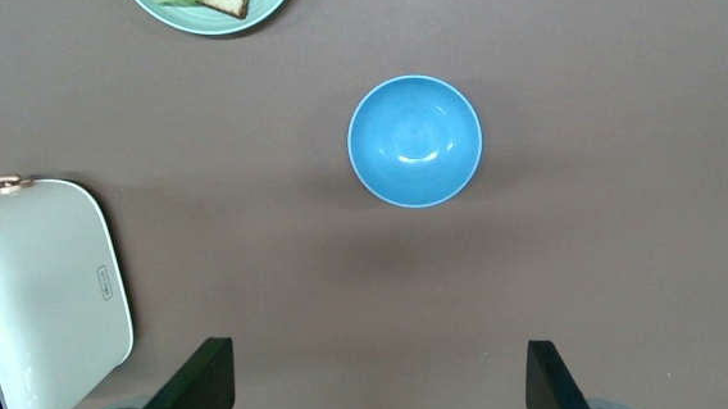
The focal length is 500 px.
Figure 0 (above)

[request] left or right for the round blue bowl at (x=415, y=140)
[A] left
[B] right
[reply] B
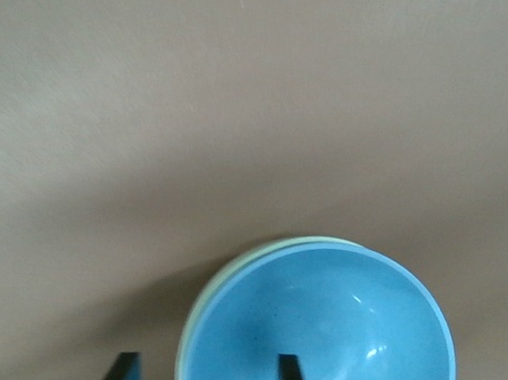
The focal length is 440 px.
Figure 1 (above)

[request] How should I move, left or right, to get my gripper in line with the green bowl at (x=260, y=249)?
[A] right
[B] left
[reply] A
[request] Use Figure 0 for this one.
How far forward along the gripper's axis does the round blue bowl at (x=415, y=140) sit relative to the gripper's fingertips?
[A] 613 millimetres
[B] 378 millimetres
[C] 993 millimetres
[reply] B
